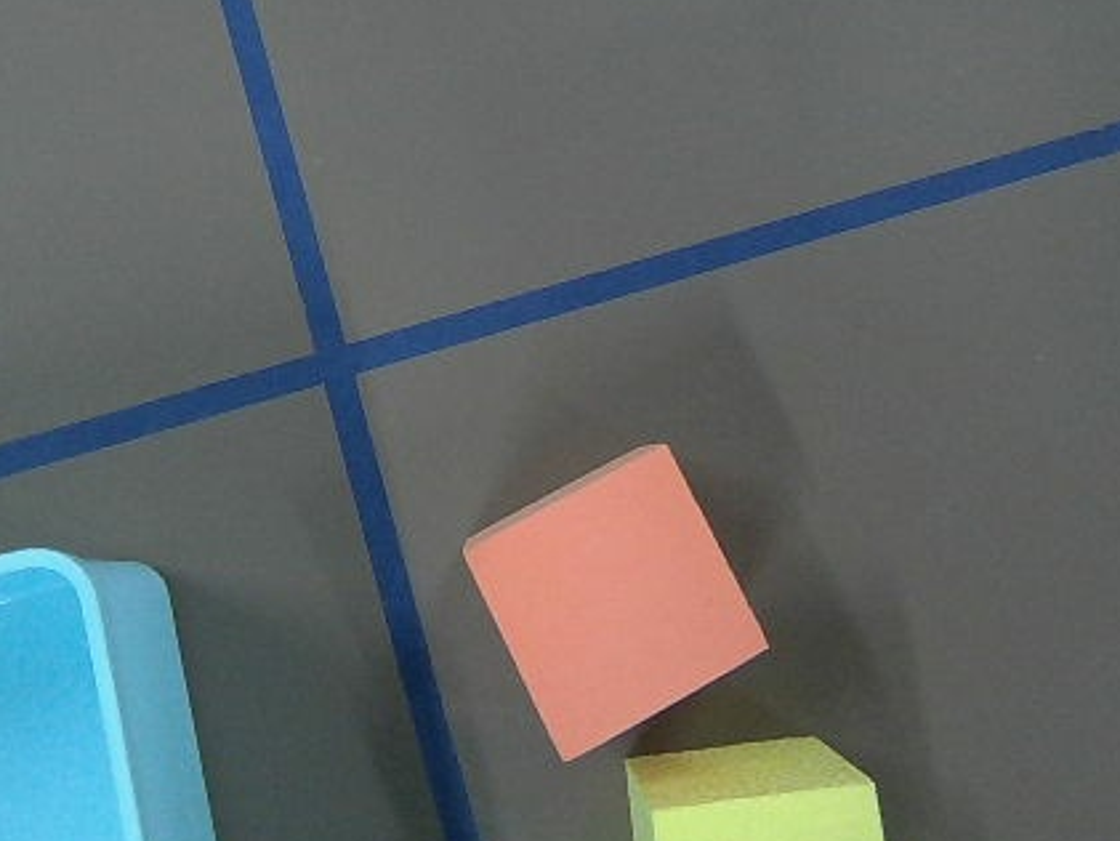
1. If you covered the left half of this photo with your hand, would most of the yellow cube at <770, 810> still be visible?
yes
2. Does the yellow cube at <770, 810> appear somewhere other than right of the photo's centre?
no
